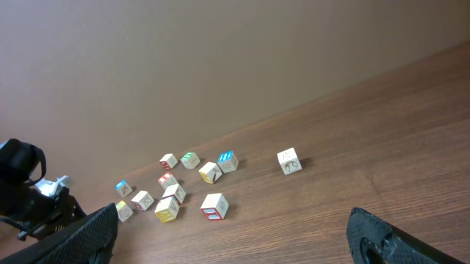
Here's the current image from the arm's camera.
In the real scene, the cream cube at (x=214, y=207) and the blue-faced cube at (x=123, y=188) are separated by 36.1 cm, point to point.
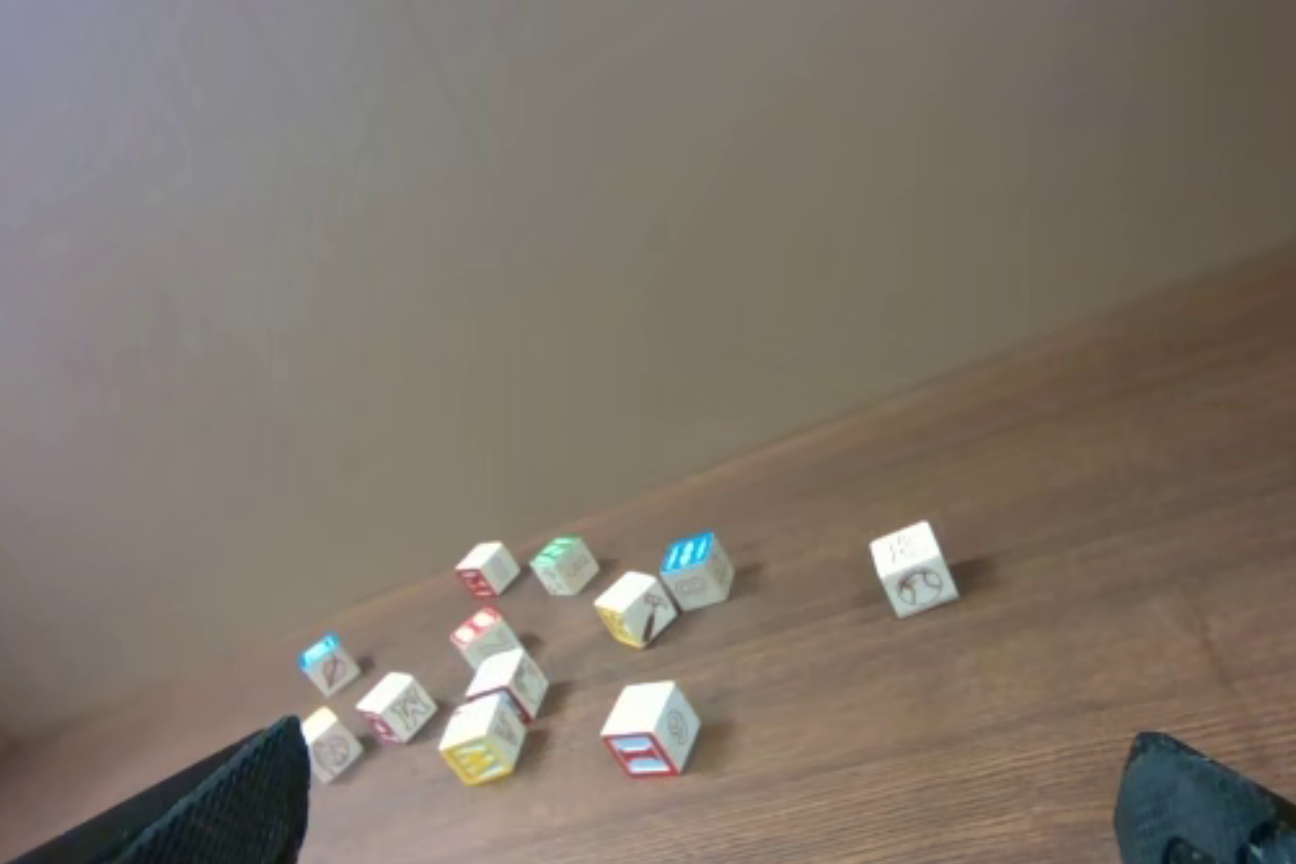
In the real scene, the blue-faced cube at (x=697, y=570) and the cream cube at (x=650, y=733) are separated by 12.4 cm, point to point.
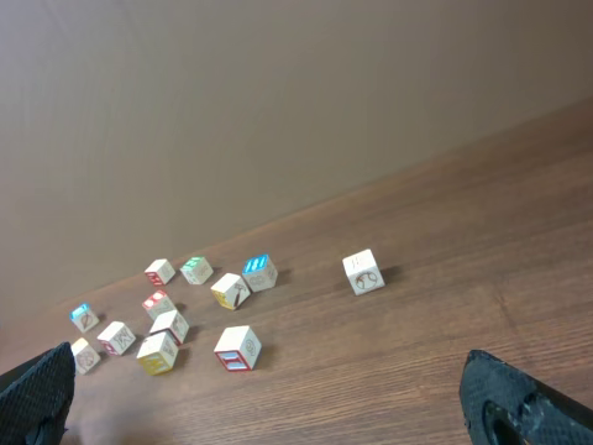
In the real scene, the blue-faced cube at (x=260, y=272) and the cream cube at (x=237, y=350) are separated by 12.5 cm, point to point.
